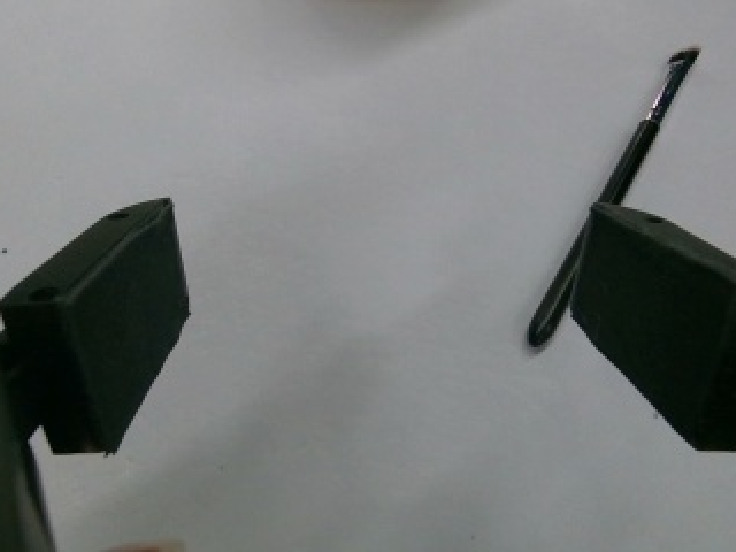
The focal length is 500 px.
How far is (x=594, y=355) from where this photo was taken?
0.484ft

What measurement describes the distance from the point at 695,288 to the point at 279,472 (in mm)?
103

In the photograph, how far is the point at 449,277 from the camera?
158mm

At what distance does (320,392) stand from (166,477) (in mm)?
46

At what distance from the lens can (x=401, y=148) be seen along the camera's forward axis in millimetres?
184

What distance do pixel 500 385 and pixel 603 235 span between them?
0.063m

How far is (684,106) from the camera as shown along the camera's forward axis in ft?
0.640

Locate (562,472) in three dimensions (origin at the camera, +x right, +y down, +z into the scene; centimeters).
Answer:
(5.1, 5.2, 13.2)

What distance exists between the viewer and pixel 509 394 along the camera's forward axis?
0.464ft

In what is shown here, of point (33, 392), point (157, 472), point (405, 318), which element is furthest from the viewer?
point (405, 318)

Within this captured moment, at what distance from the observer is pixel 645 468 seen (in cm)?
13.4

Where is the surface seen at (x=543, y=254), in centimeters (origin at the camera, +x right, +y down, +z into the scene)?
(5.7, -0.7, 16.3)

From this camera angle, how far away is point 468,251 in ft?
0.534

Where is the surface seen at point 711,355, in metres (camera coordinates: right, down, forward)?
(0.049, 0.011, 0.073)

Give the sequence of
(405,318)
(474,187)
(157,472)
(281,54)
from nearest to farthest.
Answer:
(157,472)
(405,318)
(474,187)
(281,54)

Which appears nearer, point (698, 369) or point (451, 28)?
point (698, 369)

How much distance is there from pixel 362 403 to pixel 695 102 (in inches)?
6.87

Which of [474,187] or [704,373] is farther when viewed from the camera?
[474,187]

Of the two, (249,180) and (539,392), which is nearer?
(539,392)

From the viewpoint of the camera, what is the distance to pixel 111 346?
2.95 inches

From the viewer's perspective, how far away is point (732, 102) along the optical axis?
19.7 centimetres

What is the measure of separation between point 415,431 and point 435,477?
1.3 centimetres

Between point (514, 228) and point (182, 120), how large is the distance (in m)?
0.130
